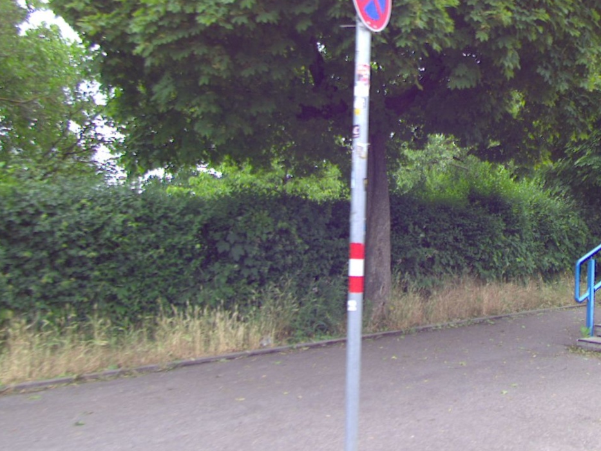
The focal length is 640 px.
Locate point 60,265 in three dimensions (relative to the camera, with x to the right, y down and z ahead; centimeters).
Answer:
(-242, 39, 673)

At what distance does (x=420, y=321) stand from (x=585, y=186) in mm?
7672

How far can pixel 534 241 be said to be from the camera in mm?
11671

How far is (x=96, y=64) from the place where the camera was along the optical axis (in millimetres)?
7173

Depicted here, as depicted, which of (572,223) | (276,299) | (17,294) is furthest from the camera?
(572,223)

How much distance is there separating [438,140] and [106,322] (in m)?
10.3

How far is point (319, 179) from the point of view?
1426cm

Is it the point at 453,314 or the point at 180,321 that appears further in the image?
the point at 453,314

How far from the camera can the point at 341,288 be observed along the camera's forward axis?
27.3ft

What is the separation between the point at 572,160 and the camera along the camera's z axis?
41.9ft

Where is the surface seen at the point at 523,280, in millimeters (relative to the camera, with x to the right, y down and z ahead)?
(4125, 980, 11502)

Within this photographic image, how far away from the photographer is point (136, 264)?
23.5 ft

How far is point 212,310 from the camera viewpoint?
776 cm

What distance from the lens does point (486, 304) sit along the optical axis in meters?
9.52

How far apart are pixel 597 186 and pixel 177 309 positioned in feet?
34.9

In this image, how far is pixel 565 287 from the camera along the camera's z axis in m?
10.8

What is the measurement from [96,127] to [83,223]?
4653 millimetres

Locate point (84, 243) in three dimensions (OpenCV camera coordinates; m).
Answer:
(-2.20, 0.17, 6.78)

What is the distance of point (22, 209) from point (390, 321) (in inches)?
179

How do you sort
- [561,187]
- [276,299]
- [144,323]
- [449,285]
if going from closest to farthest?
1. [144,323]
2. [276,299]
3. [449,285]
4. [561,187]

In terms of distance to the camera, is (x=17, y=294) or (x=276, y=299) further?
(x=276, y=299)

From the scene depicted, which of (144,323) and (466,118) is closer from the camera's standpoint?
(144,323)

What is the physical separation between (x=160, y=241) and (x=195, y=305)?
2.64 feet
